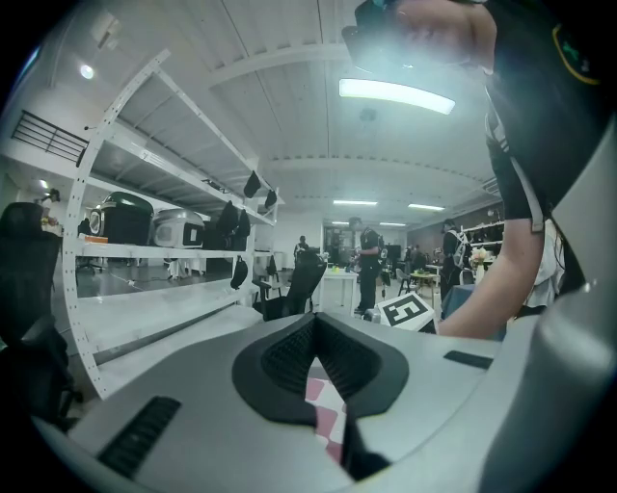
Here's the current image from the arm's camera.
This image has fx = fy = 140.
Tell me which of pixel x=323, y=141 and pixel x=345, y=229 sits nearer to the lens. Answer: pixel x=323, y=141
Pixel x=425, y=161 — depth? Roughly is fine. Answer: about 213 centimetres
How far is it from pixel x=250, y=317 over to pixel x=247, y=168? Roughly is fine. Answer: about 182 centimetres
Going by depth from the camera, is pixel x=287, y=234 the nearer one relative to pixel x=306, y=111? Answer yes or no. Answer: no
